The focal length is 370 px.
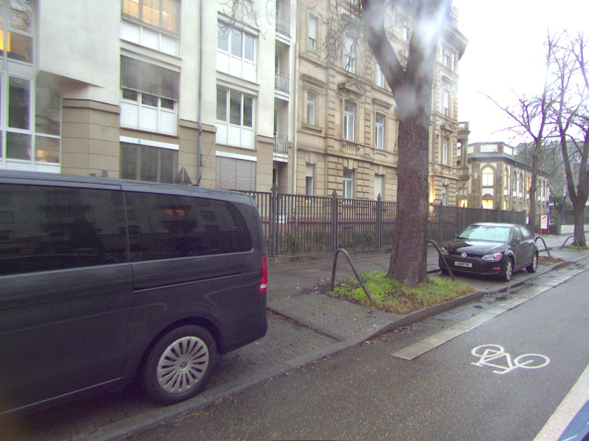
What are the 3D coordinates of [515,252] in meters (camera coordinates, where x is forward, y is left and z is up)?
(9.21, -5.72, -0.80)

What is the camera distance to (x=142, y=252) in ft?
9.56

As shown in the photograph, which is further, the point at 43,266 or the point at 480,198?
the point at 480,198

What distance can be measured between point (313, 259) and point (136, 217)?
332 inches

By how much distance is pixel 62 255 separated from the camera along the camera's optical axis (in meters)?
2.56

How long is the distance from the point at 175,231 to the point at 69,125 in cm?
1177

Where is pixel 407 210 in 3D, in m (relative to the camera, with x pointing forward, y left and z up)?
(6.97, -2.18, 0.18)

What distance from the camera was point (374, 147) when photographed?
22953mm

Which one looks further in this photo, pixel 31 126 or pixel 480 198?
pixel 480 198

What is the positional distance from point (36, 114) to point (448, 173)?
27.1 metres

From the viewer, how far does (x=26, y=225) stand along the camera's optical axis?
2.47m

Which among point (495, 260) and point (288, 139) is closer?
point (495, 260)

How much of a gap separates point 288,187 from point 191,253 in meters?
15.2

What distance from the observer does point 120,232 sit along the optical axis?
2.81m

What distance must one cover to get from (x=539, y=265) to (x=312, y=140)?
39.2 ft

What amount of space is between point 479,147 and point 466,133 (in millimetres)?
10152

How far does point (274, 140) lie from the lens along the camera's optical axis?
17.5 meters

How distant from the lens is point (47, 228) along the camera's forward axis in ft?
8.42

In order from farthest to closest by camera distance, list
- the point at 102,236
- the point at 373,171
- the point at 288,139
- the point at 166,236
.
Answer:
the point at 373,171 > the point at 288,139 > the point at 166,236 > the point at 102,236

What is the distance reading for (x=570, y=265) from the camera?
40.6 ft

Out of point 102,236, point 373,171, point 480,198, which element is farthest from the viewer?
point 480,198

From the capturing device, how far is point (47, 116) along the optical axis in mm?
14403

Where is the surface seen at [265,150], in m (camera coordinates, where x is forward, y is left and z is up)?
(17.27, 1.36, 3.20)
